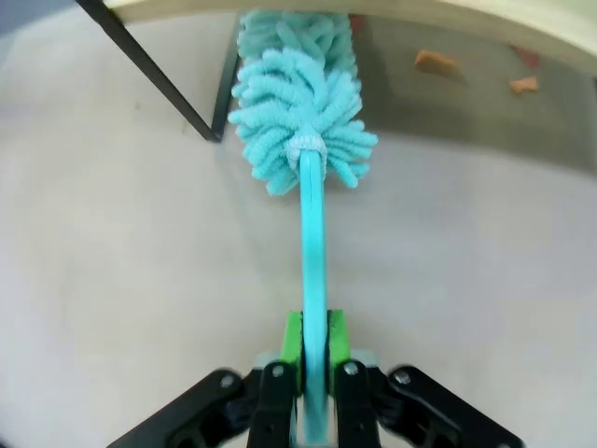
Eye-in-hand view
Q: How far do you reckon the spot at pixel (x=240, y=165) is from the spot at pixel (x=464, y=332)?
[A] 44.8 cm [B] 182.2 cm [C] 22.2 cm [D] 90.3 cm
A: [C] 22.2 cm
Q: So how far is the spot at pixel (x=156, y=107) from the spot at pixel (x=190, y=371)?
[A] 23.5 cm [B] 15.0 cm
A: [A] 23.5 cm
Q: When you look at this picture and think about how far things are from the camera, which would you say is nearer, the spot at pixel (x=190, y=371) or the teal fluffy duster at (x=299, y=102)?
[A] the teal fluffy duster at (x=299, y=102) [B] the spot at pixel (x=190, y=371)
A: [A] the teal fluffy duster at (x=299, y=102)
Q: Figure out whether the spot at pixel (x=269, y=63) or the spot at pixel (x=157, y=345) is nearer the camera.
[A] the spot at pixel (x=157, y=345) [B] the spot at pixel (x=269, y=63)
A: [B] the spot at pixel (x=269, y=63)
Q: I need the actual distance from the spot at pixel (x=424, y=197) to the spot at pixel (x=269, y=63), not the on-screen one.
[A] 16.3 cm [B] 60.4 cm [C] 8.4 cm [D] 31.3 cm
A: [A] 16.3 cm
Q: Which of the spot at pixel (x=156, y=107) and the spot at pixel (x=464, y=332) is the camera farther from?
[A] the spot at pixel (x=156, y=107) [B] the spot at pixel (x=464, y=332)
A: [A] the spot at pixel (x=156, y=107)
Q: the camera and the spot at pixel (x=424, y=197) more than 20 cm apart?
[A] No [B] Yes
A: [B] Yes
